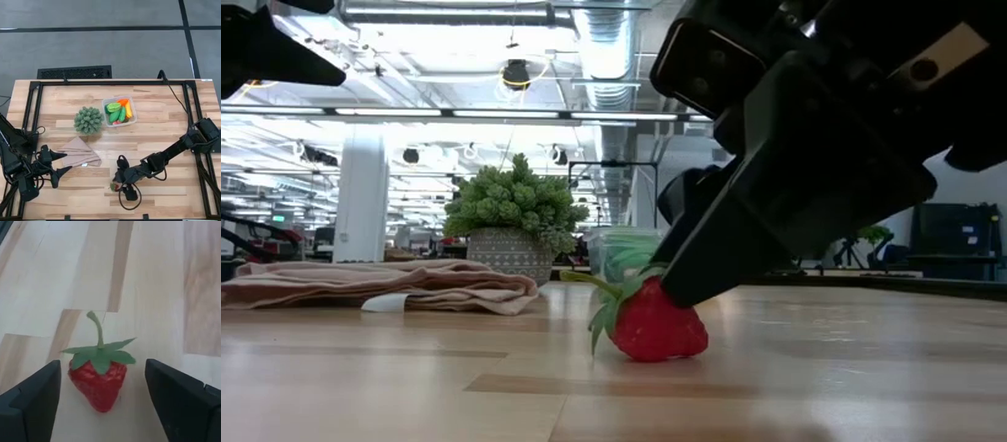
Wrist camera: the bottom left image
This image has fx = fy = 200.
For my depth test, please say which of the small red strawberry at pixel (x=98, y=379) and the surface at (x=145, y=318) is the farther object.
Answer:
the surface at (x=145, y=318)
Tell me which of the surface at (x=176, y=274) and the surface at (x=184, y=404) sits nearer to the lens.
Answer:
the surface at (x=184, y=404)
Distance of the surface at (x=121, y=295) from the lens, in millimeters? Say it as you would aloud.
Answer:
one hundred fifty-five millimetres
